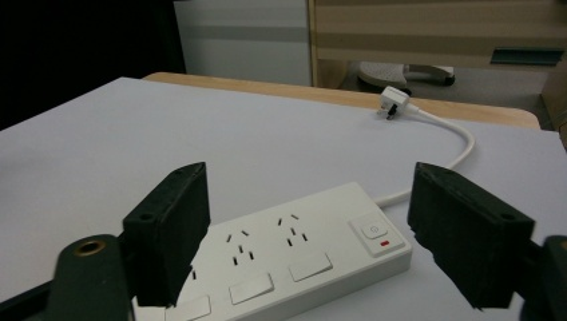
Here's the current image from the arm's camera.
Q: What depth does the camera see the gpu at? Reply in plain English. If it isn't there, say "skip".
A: skip
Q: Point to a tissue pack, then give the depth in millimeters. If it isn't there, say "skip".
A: skip
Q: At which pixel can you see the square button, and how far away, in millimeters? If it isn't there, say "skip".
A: (376, 236), 221 millimetres
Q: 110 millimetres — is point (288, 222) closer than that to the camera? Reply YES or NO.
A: NO
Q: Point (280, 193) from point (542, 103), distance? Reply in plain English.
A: 1851 millimetres or so.
